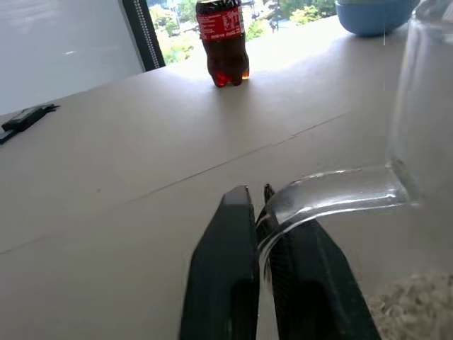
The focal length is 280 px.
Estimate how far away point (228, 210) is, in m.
0.075
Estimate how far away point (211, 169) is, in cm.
22.8
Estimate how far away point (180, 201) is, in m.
0.201
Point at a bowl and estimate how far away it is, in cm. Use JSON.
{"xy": [369, 18], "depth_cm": 43.7}
